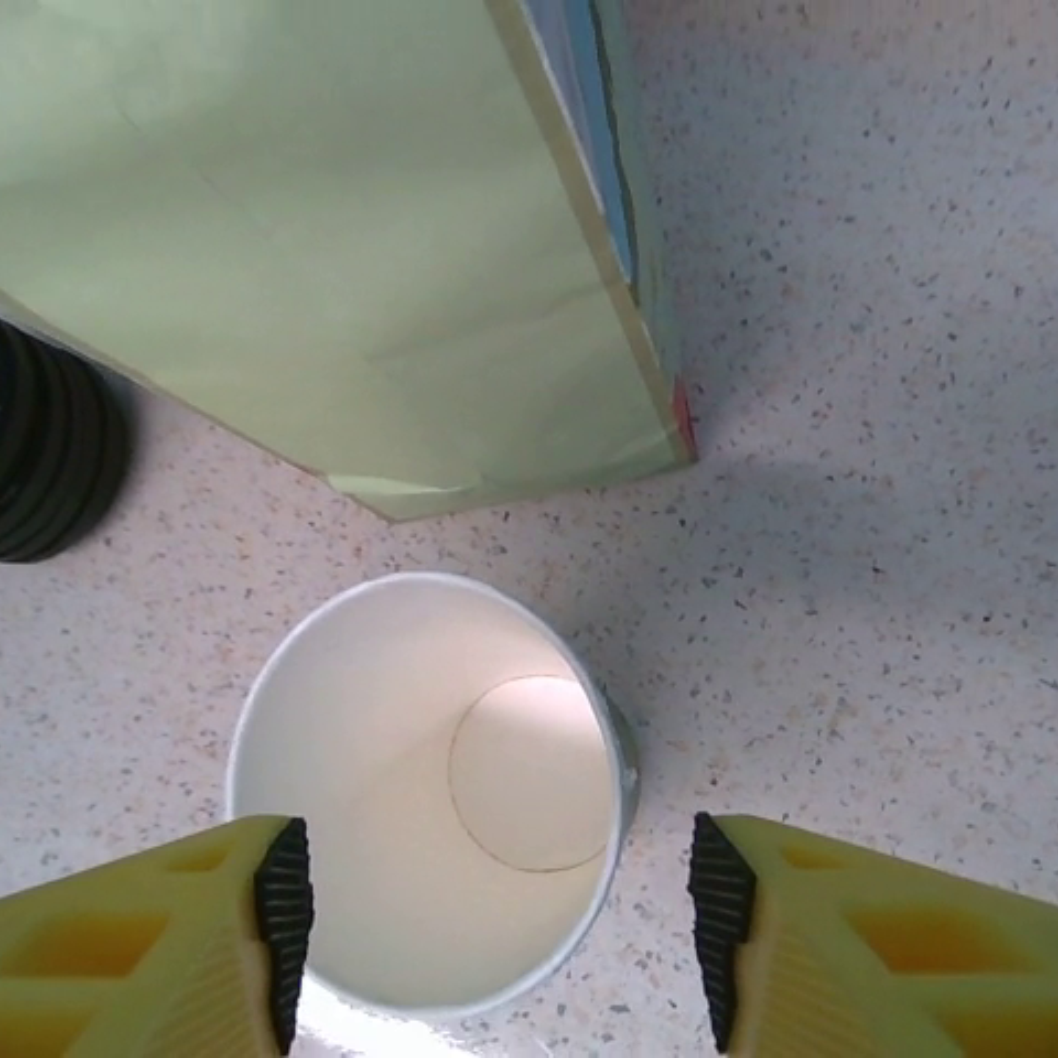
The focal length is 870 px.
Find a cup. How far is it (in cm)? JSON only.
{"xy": [450, 759], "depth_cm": 28.4}
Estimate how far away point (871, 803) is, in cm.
24.5
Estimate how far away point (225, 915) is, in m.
0.07
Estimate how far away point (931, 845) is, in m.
0.24
